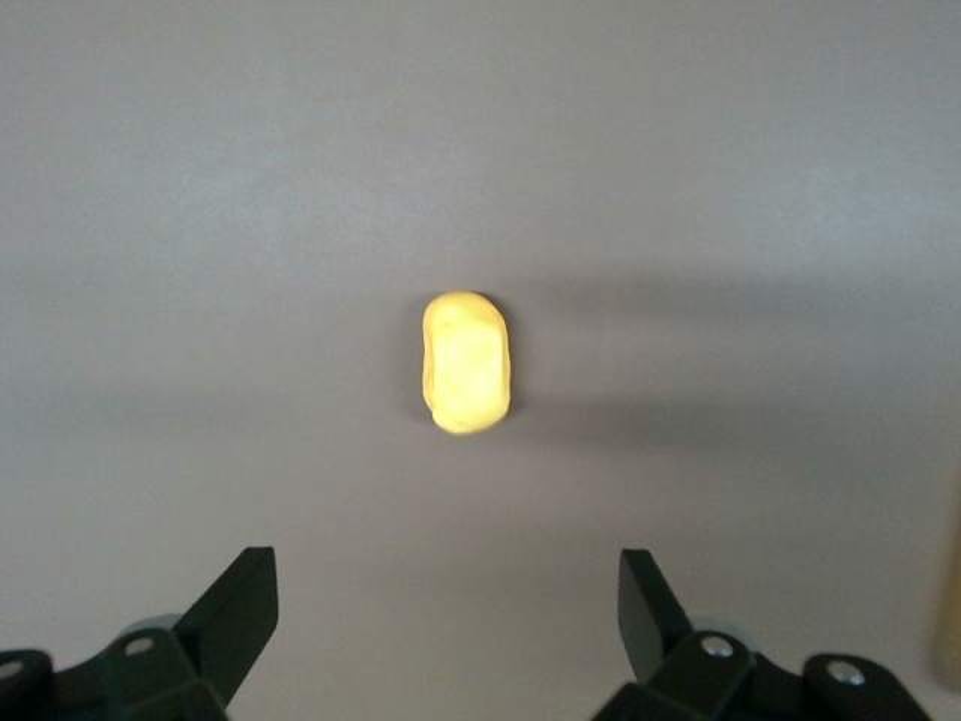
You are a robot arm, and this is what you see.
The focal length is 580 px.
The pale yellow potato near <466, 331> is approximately 5.1cm in width.
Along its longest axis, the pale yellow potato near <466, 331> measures 8.6cm.
